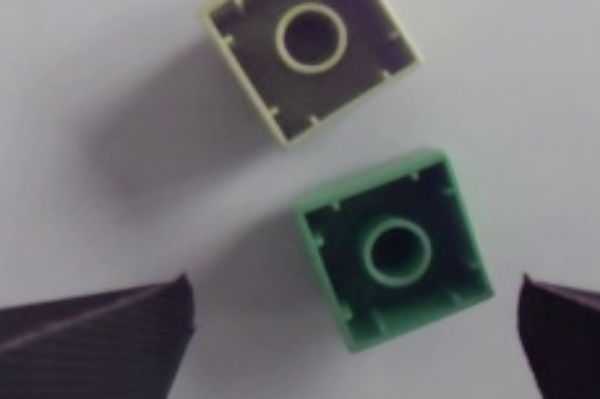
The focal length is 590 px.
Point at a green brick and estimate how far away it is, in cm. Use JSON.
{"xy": [382, 222], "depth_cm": 11.3}
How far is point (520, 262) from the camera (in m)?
0.139
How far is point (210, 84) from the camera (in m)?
0.129
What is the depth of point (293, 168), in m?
0.132
